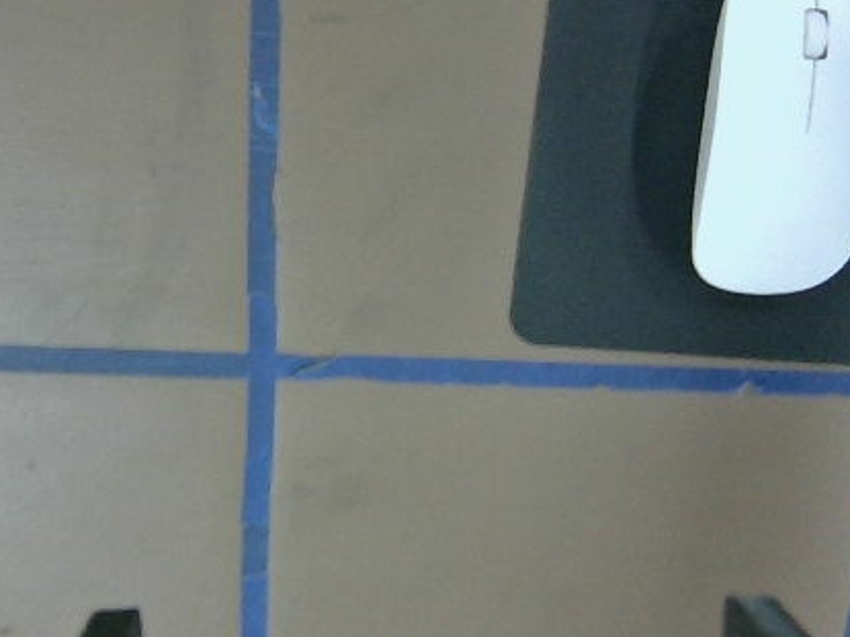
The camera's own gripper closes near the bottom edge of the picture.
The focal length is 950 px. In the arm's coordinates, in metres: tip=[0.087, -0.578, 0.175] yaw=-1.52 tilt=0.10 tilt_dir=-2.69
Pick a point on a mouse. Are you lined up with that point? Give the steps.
Mouse: pixel (799, 76)
Going straight down, the gripper lands at: (373, 355)
Gap right in the image ≈ 0.133 m
Gap up in the image ≈ 0.093 m
Image right, in the arm's axes = (cos(yaw), sin(yaw)) = (cos(-1.52), sin(-1.52)) = (0.051, -0.999)
Image up, in the arm's axes = (-sin(yaw), cos(yaw)) = (0.999, 0.051)
Move = gap right × image right + gap up × image up = 0.133 × (0.051, -0.999) + 0.093 × (0.999, 0.051) = (0.100, -0.128) m
Target = tip + move = (0.087, -0.578) + (0.100, -0.128) = (0.187, -0.706) m
Length of the move = √(0.100² + (-0.128)²) = 0.162 m
Lined up (within 0.02 m)? 0.162 ≥ 0.02, so no
